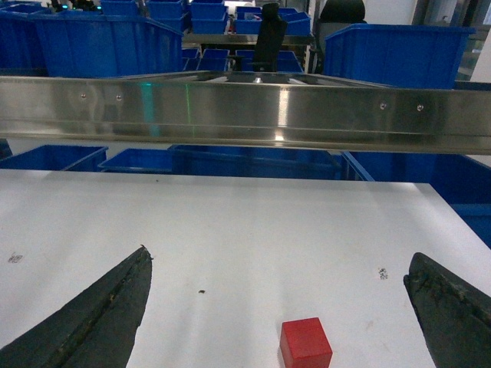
left/right + up/down from the gripper's centerline to the magnetic block at (306,342)
Answer in millimetres. Roughly is fine. Answer: Right: 34 mm and down: 168 mm.
Report the depth value at the magnetic block at (306,342). Answer in millimetres. Roughly is fine. Answer: Approximately 257 mm.
